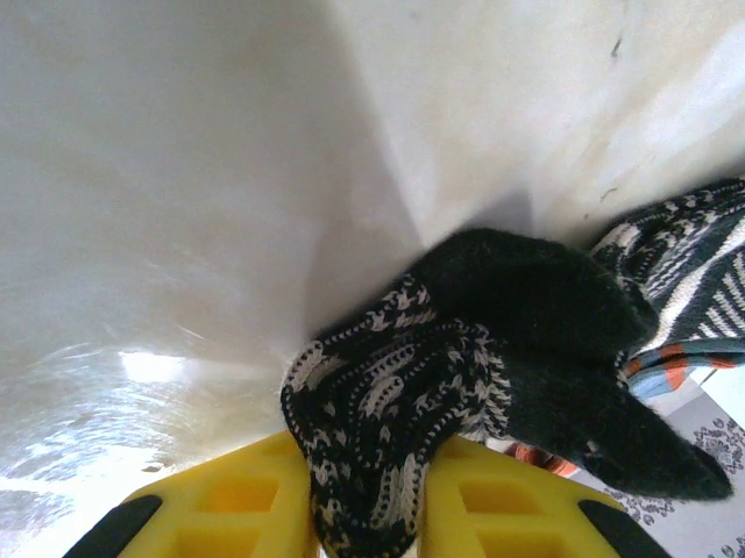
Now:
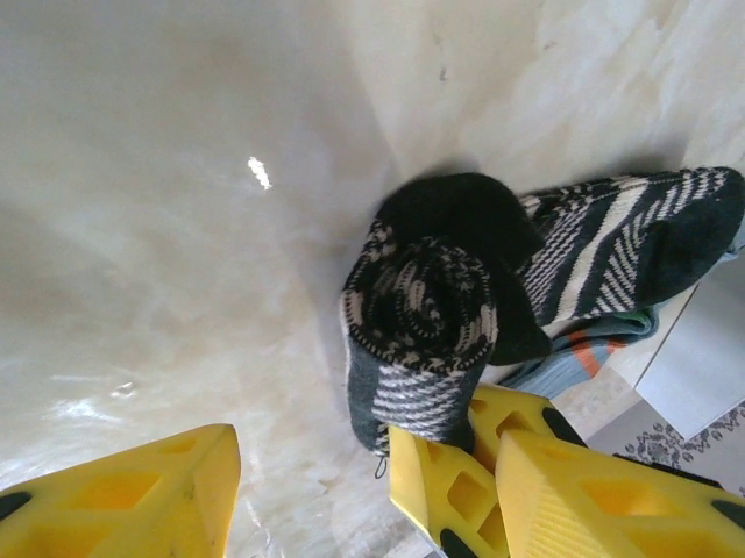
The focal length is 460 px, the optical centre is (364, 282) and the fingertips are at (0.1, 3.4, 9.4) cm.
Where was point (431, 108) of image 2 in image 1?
[587, 100]
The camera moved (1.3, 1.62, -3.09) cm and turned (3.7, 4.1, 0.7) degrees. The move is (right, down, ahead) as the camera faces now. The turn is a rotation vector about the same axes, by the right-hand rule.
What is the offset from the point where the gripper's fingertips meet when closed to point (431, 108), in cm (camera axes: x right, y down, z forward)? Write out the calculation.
In image 1: (587, 100)
Lens distortion: small
With the camera's turn undone = (587, 100) rotated by (-3.7, -4.1, -0.7) degrees = (541, 136)
Disparity in x = 541 - 431 = 110 px
Pixels from centre = 541 - 364 = 177 px
Depth = (focal length × move right - pixels from centre × move ahead) / disparity = (460 × 1.3 - 177 × (-3.09)) / 110 = (598 - (-546.93)) / 110 = 1144.93 / 110 = 10.4 cm
Right of the camera = (x - centre x) × depth / focal length = (431 - 364) × 10.4 / 460 = 1.5 cm
Down from the camera = (y - centre y) × depth / focal length = (108 - 282) × 10.4 / 460 = -3.9 cm
Offset = (right, down, depth) - fingertips = (1.5, -3.9, 10.4) - (0.1, 3.4, 9.4) = (1.4, -7.3, 1.0) cm
Between the fingers? no
